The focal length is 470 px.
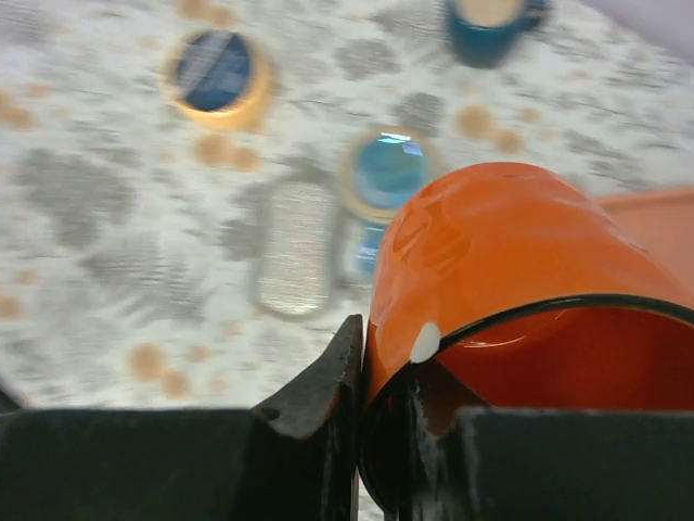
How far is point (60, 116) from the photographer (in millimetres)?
571

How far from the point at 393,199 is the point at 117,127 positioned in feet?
1.198

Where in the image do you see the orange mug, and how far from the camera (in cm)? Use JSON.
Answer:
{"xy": [523, 249], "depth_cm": 10.1}

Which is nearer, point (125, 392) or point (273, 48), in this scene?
point (125, 392)

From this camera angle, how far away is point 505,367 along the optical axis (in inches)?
6.32

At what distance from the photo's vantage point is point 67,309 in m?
0.532

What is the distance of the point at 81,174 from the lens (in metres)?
0.555

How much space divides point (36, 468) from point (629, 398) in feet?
0.480

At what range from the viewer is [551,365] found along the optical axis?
0.506 feet

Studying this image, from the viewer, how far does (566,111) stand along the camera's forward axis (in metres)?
0.476

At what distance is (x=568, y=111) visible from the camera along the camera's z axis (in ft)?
1.559

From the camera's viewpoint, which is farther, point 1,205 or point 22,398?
point 1,205

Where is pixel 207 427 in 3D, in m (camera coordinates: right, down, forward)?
(-0.010, 0.012, 0.034)

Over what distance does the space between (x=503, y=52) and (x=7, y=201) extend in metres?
0.577

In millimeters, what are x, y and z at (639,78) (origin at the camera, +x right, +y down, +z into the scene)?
(306, -191, 468)

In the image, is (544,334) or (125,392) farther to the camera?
(125,392)

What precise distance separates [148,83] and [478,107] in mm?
378

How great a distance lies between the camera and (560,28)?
1.607 ft
